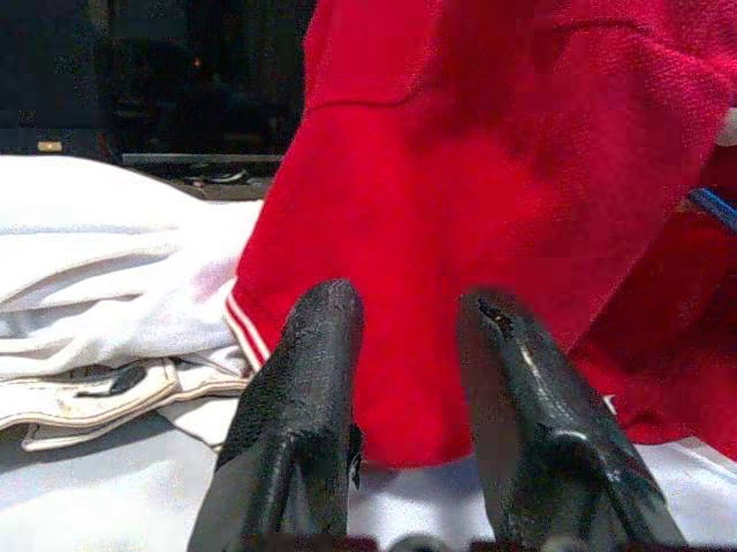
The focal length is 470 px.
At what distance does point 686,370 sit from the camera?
0.745ft

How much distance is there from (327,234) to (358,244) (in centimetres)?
1.4

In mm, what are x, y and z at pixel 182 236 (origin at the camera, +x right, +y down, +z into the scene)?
(-98, -21, 240)

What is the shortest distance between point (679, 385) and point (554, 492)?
212 mm

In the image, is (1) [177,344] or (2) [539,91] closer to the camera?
(2) [539,91]

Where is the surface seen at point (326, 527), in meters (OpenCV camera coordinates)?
(-0.006, 0.035, 0.064)

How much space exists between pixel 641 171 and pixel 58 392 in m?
0.222

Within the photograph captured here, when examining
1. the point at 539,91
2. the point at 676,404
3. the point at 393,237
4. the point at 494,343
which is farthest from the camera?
the point at 676,404

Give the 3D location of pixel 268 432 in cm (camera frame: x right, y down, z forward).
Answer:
(-1.3, 2.0, 5.8)

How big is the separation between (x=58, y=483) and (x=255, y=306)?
0.097 metres

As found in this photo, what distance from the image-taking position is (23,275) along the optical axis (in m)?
0.196

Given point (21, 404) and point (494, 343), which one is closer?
point (494, 343)

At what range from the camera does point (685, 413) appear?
22.8 cm

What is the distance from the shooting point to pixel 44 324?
199mm

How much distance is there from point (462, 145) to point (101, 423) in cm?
18.1

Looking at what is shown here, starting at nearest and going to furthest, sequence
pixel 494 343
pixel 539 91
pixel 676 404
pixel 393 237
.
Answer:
pixel 494 343 → pixel 539 91 → pixel 393 237 → pixel 676 404

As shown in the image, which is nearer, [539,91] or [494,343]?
[494,343]

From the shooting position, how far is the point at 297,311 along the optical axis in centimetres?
8.4

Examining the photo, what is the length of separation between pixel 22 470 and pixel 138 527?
0.059 metres

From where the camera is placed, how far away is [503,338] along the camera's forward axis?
7.4 cm

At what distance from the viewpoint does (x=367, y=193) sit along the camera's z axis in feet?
0.562

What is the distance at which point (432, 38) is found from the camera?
0.143m

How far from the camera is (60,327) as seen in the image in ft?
0.651
